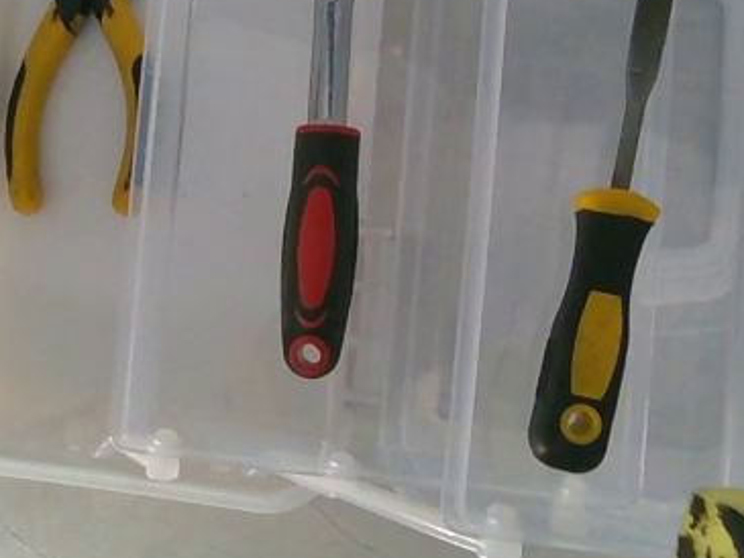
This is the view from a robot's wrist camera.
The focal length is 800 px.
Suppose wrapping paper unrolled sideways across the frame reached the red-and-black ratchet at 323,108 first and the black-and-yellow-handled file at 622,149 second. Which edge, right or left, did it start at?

left

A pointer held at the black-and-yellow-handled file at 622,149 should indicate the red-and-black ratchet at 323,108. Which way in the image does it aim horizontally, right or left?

left

